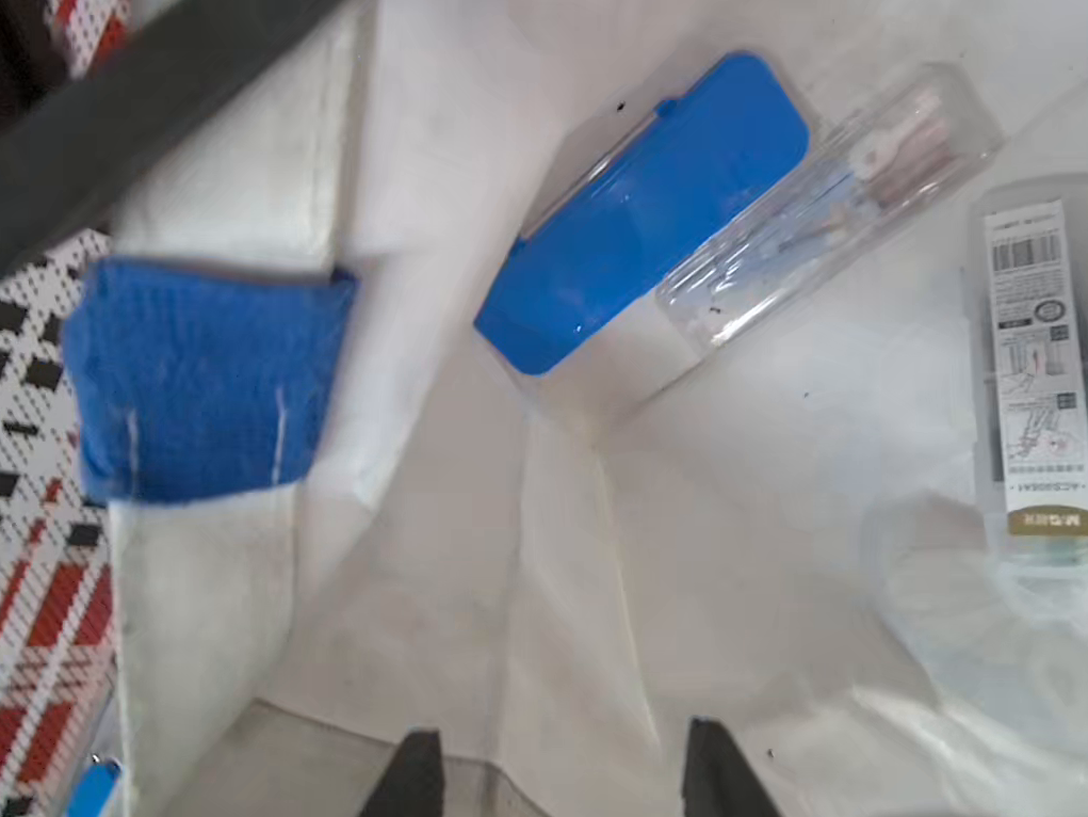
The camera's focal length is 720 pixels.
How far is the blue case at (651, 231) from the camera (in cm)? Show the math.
True size ≈ 4.8 cm
Opposite edges: (603, 174), (678, 263)
Size in pixels = sqrt((678 - 603)^2 + (263 - 174)^2) = 116 px
Depth = focal length * true size / size in pixels = 720 * 4.8 / 116 = 29.8 cm
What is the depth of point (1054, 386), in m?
0.230
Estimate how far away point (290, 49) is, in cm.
8.8
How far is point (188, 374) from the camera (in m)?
0.105
